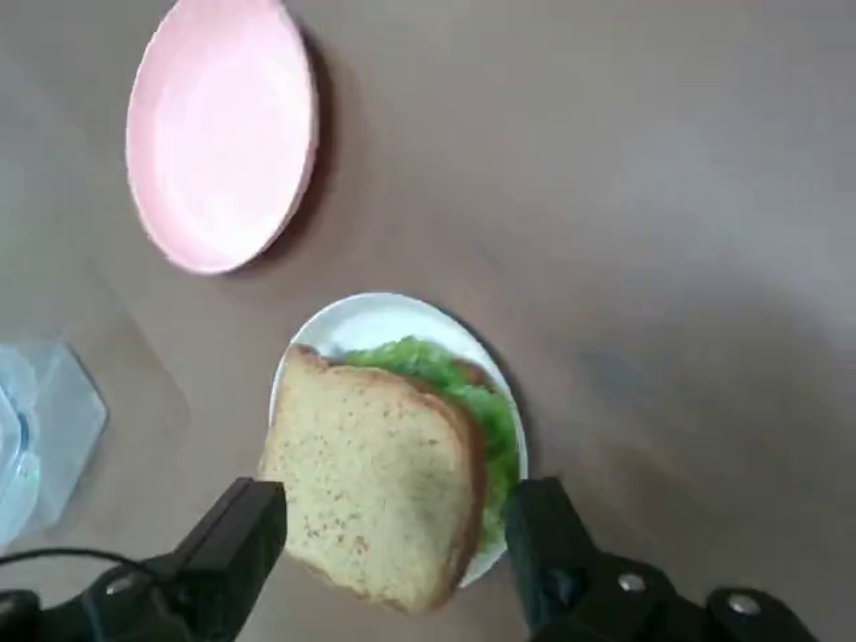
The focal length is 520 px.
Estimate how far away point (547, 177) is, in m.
0.273
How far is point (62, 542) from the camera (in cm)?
57.2
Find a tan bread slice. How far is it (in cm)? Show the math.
Location: (379, 462)
Edges: (341, 584), (403, 378)
Apparent span = sqrt((403 - 341)^2 + (584 - 378)^2) = 215 px
Real span: about 10.9 cm
Distance from the camera = focal length * real span / apparent span = 520 * 10.9 / 215 = 26.4 cm
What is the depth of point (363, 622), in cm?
35.5
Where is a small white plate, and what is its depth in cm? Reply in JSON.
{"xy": [361, 321], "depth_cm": 32.7}
